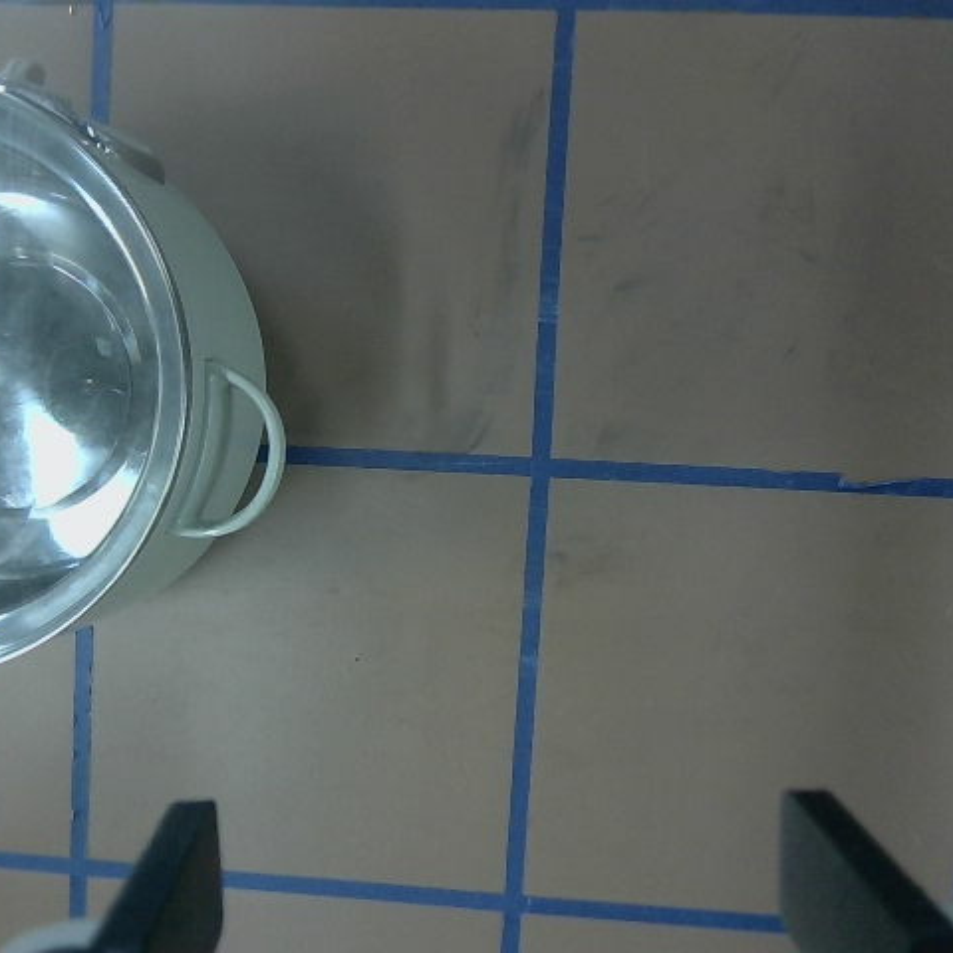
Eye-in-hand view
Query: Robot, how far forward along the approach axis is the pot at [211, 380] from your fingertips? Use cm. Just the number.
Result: 20.9
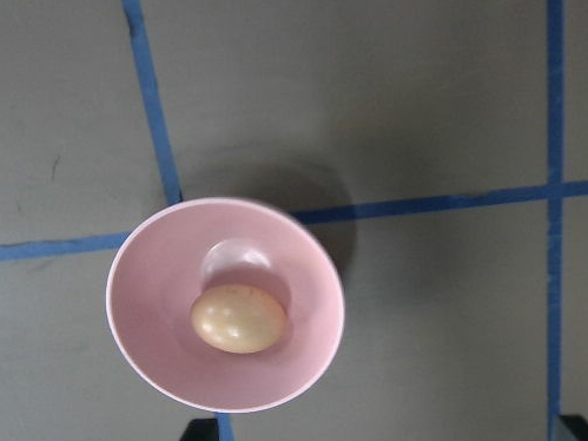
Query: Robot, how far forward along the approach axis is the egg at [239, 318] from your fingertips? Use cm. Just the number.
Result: 18.6
